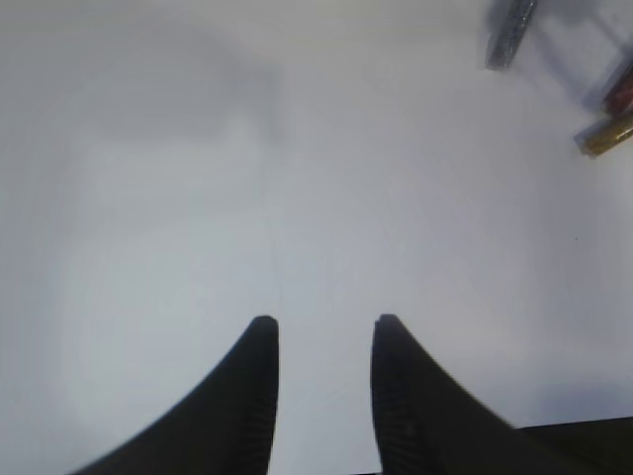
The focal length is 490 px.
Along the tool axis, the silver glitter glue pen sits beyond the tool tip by 0.23 m.
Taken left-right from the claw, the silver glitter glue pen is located 0.12 m right.
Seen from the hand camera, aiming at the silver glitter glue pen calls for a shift up.
